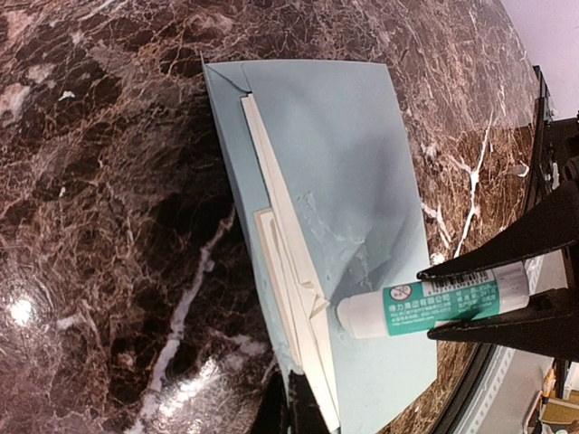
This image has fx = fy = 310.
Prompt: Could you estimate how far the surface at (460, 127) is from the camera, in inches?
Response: 8.2 in.

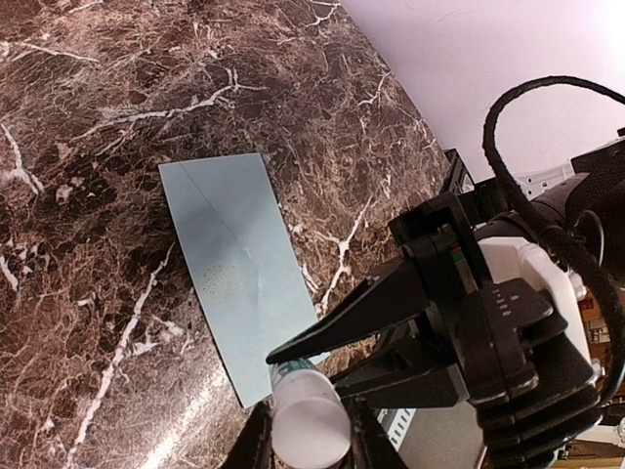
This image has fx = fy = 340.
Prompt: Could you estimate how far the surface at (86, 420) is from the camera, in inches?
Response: 7.0 in.

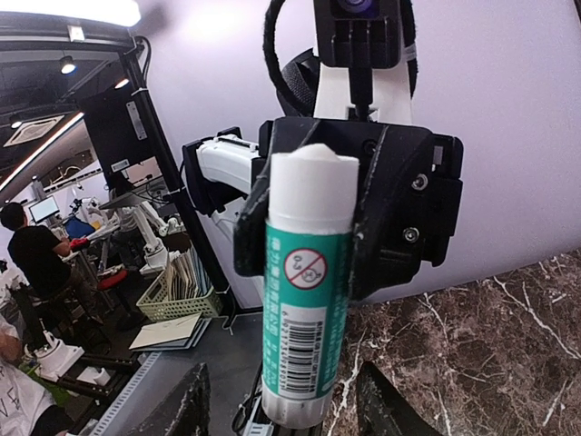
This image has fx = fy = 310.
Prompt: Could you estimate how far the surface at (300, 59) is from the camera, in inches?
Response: 7.9 in.

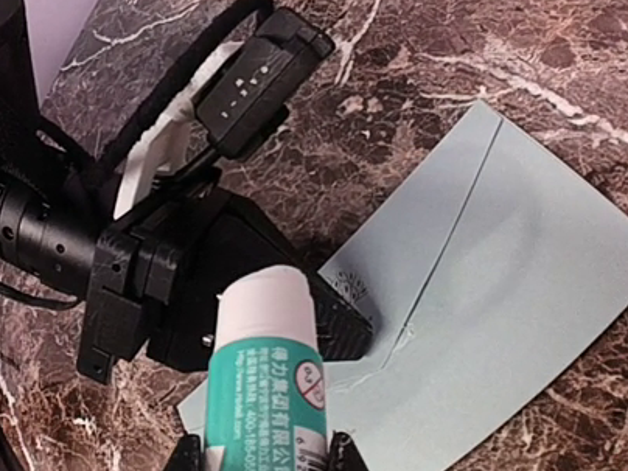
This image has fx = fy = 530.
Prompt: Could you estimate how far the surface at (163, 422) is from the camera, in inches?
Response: 11.0 in.

